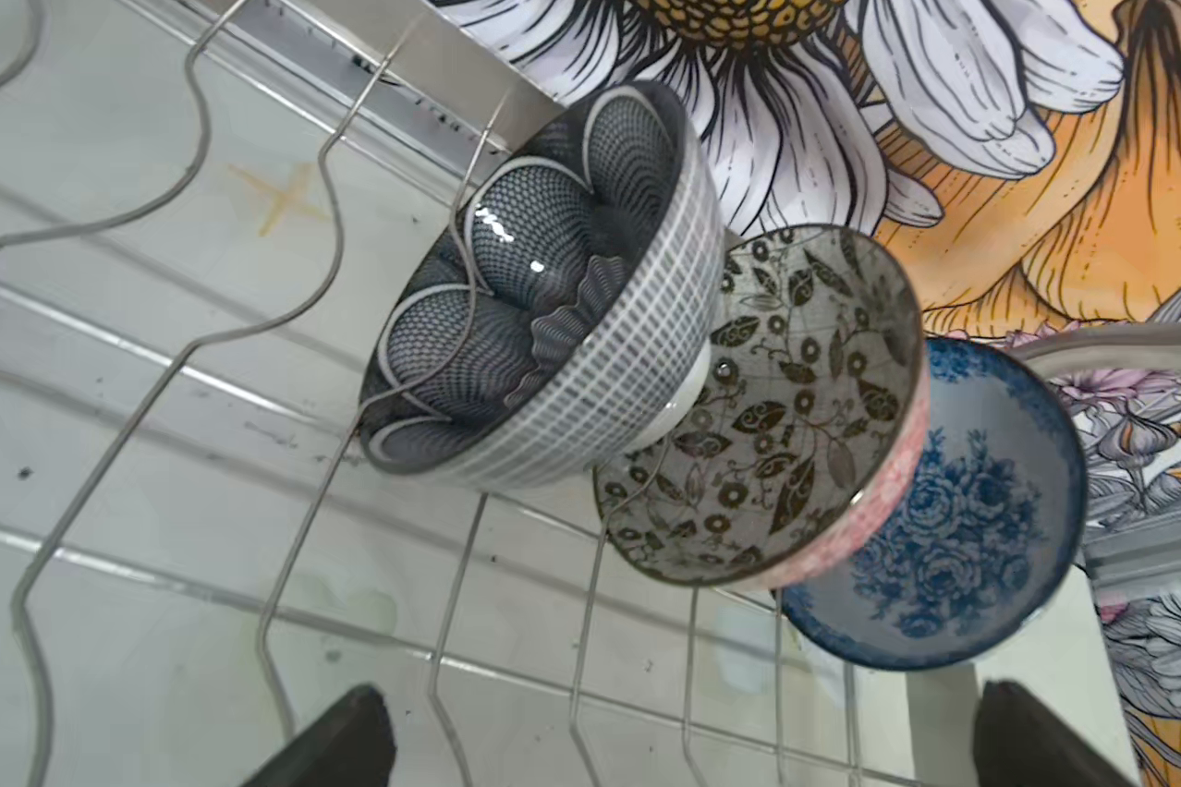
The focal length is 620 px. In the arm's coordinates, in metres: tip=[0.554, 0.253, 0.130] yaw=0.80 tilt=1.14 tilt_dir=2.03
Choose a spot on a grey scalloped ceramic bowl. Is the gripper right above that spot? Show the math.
Grey scalloped ceramic bowl: at (544, 315)
Going straight down, the gripper lands at: (428, 752)
Gap right in the image ≈ 0.002 m
Gap up in the image ≈ 0.119 m
Image right, in the arm's axes = (cos(yaw), sin(yaw)) = (cos(0.80), sin(0.80)) = (0.697, 0.717)
Image up, in the arm's axes = (-sin(yaw), cos(yaw)) = (-0.717, 0.697)
Move = gap right * image right + gap up * image up = 0.002 * (0.697, 0.717) + 0.119 * (-0.717, 0.697) = (-0.084, 0.084) m
Goal = tip + move = (0.554, 0.253) + (-0.084, 0.084) = (0.470, 0.337) m
Length of the move = sqrt((-0.084)^2 + 0.084^2) = 0.119 m
Lined up (within 0.02 m)? 0.119 >= 0.02, so no
